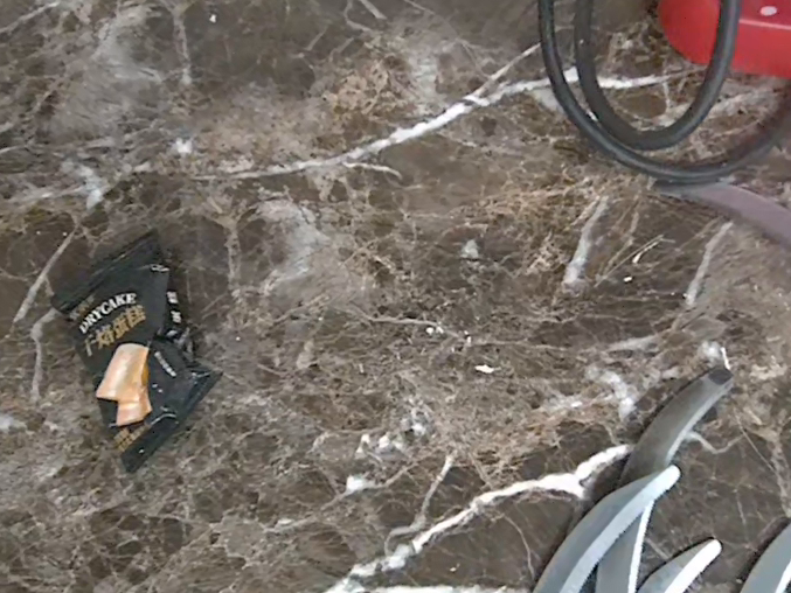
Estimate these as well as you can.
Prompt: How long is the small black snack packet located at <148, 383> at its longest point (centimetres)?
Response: 7.8

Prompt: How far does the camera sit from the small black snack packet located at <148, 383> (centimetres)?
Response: 31.3

